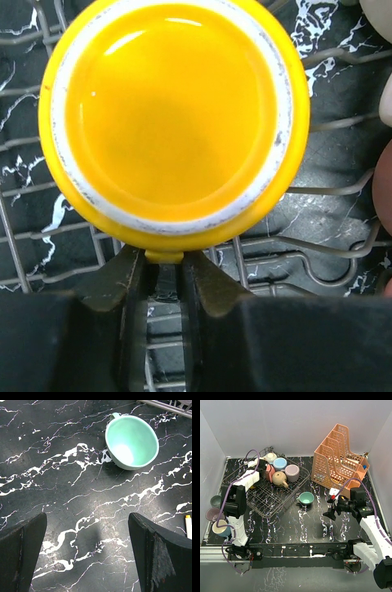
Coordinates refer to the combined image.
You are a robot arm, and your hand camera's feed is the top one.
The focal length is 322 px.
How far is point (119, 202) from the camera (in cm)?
10.3
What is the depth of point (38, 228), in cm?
21.4
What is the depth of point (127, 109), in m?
0.107
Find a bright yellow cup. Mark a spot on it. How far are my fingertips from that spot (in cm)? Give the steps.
Where the fingertips would meet: at (165, 239), depth ~ 14.9 cm
Bright yellow cup: at (174, 123), depth ~ 10.7 cm
Forward = object depth - fingertip depth = 10.7 - 14.9 = -4.2 cm
Right of the fingertips ~ 0.4 cm
Down from the fingertips ~ -4.4 cm
Total distance = sqrt(forward**2 + right**2 + down**2) = sqrt((-4.2)**2 + 0.4**2 + (-4.4)**2) = 6.1 cm
